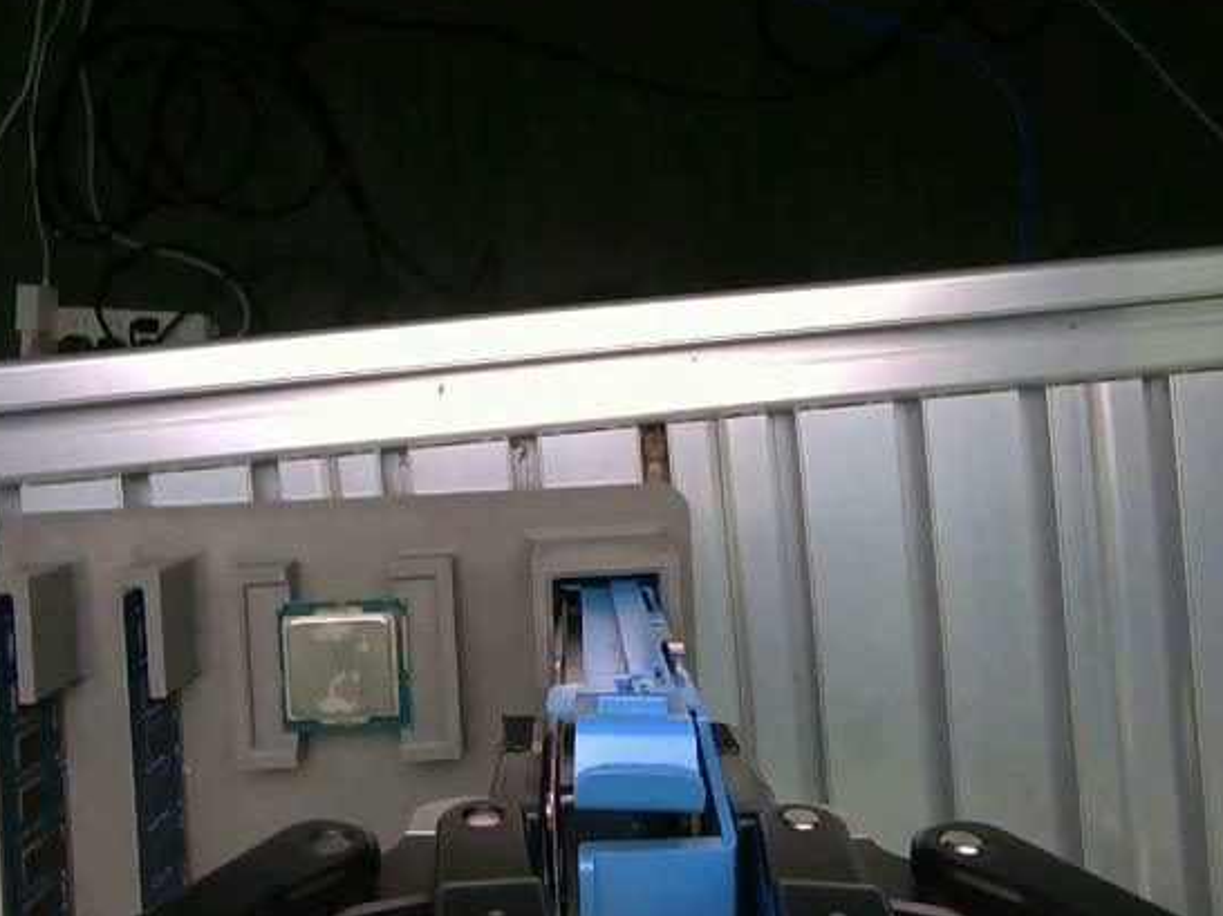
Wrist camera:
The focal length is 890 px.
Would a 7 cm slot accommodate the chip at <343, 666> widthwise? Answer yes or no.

Yes

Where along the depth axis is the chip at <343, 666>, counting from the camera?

~25.3 cm

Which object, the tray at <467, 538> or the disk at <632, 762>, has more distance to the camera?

The tray

